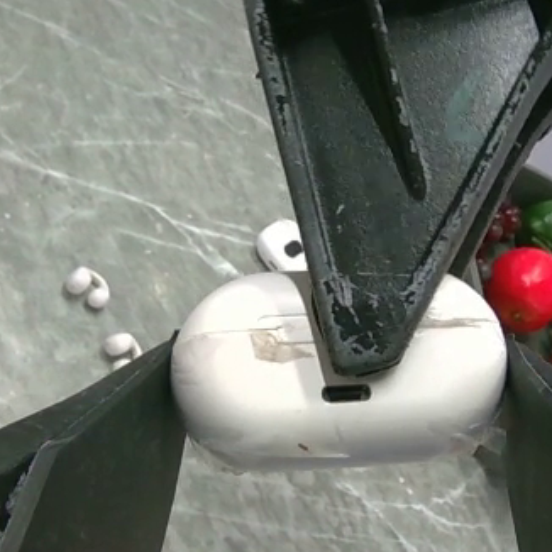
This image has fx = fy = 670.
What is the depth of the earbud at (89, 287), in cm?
40.5
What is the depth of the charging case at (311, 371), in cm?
12.8
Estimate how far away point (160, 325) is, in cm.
43.8
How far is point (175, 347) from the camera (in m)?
0.13
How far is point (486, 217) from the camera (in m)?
0.16
